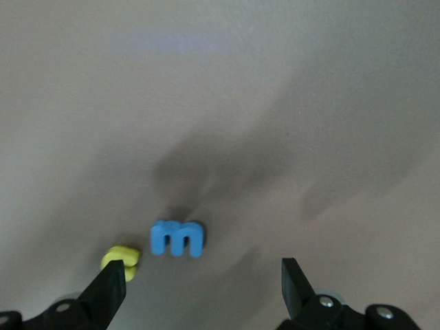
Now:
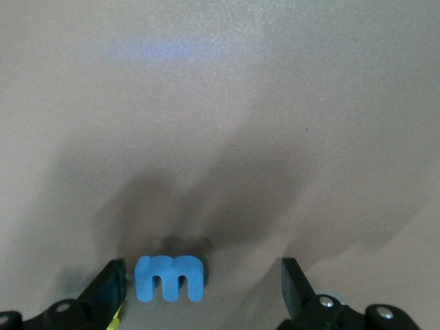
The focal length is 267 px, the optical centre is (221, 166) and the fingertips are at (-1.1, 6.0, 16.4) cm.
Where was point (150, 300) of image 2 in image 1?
[161, 253]
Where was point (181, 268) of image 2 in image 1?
[187, 231]
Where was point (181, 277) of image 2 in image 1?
[185, 237]
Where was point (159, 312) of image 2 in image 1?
[167, 264]
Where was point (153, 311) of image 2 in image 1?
[163, 263]
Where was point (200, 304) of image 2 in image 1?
[199, 261]
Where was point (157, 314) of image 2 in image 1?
[165, 266]
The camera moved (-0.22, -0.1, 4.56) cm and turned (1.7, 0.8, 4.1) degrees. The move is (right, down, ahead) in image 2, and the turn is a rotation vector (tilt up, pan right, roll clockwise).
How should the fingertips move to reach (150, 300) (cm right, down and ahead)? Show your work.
Same point in image 1: (161, 253)
Lens distortion: small
With the camera's turn undone = (161, 253) rotated by (-1.7, -0.8, -4.1) degrees = (163, 266)
Shift in y = 266 − 300 = -34 px
Pixels from centre = 266 − 166 = 100 px
Depth = (focal length × move down − pixels from centre × move ahead) ÷ shift = (267 × (-0.1) − 100 × 4.56) ÷ (-34) = (-26.7 − 456) ÷ (-34) = -482.7 ÷ (-34) = 14.2 cm
Right of the camera = (x − centre x) × depth ÷ focal length = (150 − 221) × 14.2 ÷ 267 = -3.8 cm
Down from the camera = (y − centre y) × depth ÷ focal length = (300 − 166) × 14.2 ÷ 267 = 7.1 cm
Offset = (right, down, depth) − fingertips = (-3.8, 7.1, 14.2) − (-1.1, 6.0, 16.4) = (-2.7, 1.1, -2.2) cm
Between the fingers? maybe
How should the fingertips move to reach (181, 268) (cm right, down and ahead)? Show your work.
Same point in image 1: (187, 231)
Lens distortion: small
With the camera's turn undone = (187, 231) rotated by (-1.7, -0.8, -4.1) degrees = (188, 242)
Shift in y = 242 − 268 = -26 px
Pixels from centre = 242 − 166 = 76 px
Depth = (focal length × move down − pixels from centre × move ahead) ÷ shift = (267 × (-0.1) − 76 × 4.56) ÷ (-26) = (-26.7 − 346.56) ÷ (-26) = -373.26 ÷ (-26) = 14.4 cm
Right of the camera = (x − centre x) × depth ÷ focal length = (181 − 221) × 14.4 ÷ 267 = -2.2 cm
Down from the camera = (y − centre y) × depth ÷ focal length = (268 − 166) × 14.4 ÷ 267 = 5.5 cm
Offset = (right, down, depth) − fingertips = (-2.2, 5.5, 14.4) − (-1.1, 6.0, 16.4) = (-1.1, -0.5, -2.0) cm
Between the fingers? yes
